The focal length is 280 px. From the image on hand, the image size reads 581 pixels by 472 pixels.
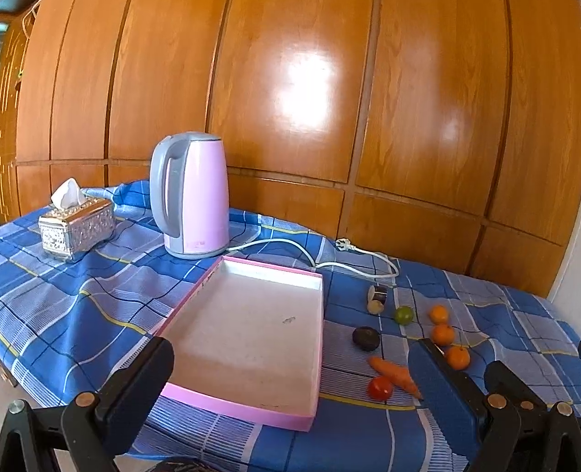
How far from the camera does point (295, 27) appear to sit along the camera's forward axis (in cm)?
55.7

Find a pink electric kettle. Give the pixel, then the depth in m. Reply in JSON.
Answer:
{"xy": [194, 196], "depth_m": 0.493}

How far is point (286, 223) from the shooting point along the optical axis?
27.84 inches

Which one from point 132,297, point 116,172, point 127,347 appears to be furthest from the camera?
point 116,172

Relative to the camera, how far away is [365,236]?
27.50 inches

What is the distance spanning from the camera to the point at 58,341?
0.256 m

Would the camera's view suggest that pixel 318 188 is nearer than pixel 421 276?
No

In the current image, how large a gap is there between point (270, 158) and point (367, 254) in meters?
0.331

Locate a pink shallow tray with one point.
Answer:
(210,395)

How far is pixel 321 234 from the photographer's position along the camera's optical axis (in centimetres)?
71.9

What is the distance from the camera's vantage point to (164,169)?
0.426 meters

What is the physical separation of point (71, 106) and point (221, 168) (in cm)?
75.9

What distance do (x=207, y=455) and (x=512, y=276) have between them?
878 millimetres

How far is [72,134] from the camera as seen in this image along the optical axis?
738 mm

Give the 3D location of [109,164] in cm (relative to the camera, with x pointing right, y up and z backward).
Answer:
(-58.2, 24.2, -75.6)

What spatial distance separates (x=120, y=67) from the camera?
645mm

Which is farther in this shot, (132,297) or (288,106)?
(288,106)

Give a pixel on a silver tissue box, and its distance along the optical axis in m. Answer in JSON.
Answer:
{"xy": [75, 228], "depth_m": 0.448}

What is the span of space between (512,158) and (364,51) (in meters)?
0.469

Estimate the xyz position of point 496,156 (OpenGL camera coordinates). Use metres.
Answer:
(0.530, 0.216, -0.565)
